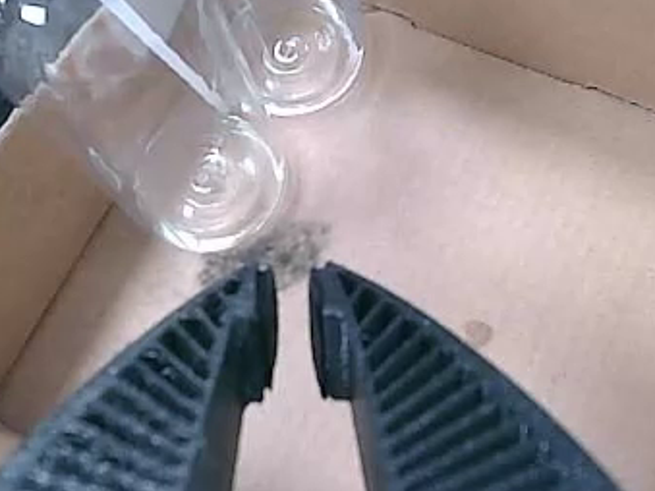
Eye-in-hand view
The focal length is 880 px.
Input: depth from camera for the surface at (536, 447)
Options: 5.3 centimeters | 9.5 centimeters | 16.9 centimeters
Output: 9.5 centimeters
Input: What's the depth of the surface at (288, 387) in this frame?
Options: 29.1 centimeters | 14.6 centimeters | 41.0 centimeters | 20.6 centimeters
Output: 20.6 centimeters
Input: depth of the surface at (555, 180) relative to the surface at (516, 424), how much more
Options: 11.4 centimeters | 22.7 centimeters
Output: 11.4 centimeters
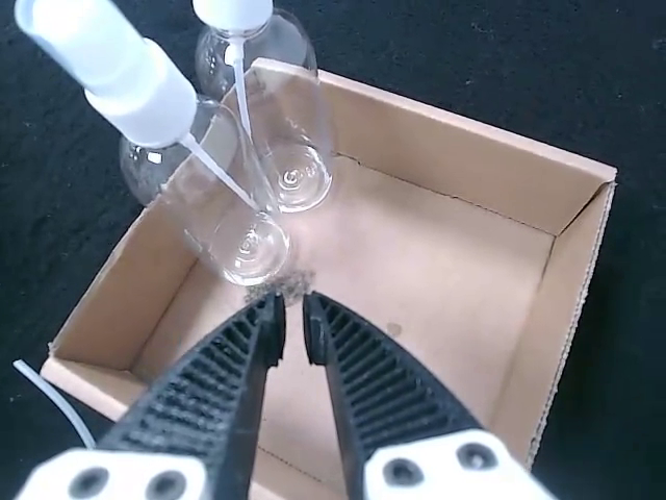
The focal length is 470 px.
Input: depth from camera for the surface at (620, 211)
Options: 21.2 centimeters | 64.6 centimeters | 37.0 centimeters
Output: 21.2 centimeters
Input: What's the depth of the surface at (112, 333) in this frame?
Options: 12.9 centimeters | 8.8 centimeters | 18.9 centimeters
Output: 18.9 centimeters
